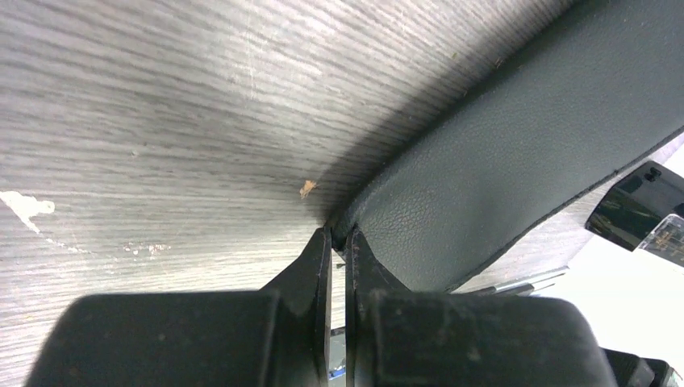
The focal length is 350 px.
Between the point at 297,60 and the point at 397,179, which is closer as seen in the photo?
the point at 297,60

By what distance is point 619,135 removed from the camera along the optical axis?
0.612 feet

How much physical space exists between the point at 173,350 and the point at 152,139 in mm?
83

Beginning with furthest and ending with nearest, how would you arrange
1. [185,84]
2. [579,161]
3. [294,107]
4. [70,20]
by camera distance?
1. [579,161]
2. [294,107]
3. [185,84]
4. [70,20]

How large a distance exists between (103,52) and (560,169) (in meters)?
0.20

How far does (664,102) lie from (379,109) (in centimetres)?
16.7

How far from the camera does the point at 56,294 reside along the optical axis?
4.37 inches

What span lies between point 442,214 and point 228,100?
4.19 inches

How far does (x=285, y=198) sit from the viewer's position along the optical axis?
0.14m

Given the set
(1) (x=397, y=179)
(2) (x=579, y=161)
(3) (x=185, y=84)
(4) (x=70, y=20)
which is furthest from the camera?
(2) (x=579, y=161)

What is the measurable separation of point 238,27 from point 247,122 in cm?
2.9

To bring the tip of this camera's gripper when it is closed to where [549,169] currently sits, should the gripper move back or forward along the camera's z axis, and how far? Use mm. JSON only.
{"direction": "forward", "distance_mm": 27}

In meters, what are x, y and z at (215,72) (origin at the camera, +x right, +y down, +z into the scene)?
(-0.035, -0.034, 0.097)

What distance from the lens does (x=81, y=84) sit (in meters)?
0.08

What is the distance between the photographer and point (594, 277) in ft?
2.22

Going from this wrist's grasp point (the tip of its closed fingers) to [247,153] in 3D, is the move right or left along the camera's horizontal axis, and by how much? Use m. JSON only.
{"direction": "left", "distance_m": 0.029}

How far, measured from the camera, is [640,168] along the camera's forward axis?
0.48 metres

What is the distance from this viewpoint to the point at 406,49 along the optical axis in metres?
0.13

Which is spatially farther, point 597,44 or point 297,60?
point 597,44

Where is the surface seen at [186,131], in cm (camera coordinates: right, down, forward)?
(-4.6, -1.8, 10.3)

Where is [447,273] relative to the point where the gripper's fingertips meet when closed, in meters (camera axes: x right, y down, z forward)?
(0.058, 0.023, 0.031)

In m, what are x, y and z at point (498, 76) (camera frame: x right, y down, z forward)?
(0.071, -0.054, 0.158)

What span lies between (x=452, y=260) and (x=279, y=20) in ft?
0.45

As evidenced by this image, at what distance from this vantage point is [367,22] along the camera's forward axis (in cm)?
11.3

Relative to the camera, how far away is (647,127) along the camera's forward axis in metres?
0.19

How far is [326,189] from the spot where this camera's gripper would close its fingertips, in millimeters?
21
